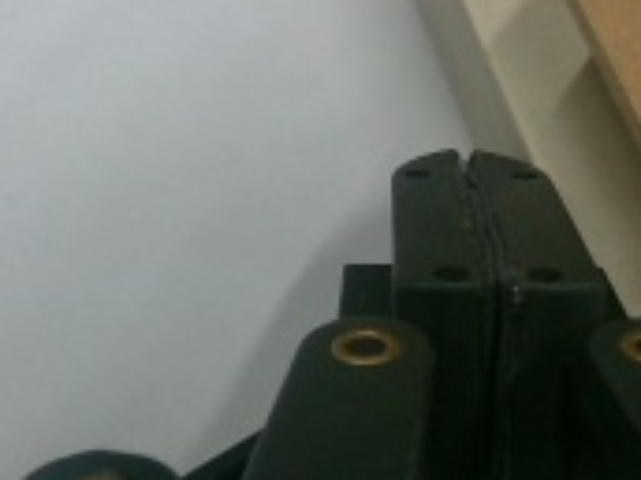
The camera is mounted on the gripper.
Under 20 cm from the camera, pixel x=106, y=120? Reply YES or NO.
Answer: YES
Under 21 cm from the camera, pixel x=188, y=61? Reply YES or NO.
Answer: YES
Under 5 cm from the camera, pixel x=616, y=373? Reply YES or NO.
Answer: NO
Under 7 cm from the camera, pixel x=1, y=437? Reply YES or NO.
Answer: NO
